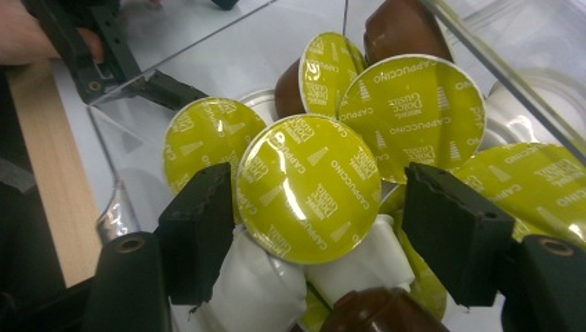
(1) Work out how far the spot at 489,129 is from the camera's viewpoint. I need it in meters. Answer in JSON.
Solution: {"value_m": 0.123}
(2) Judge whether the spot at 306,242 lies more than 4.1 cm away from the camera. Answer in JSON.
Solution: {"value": true}
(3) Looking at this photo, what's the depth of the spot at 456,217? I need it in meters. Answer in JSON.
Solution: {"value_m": 0.071}
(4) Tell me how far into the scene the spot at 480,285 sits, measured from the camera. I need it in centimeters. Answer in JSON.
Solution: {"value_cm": 6.8}
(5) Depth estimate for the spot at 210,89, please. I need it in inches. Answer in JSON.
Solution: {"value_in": 8.8}
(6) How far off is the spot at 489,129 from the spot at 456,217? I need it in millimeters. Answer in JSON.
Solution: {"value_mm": 73}
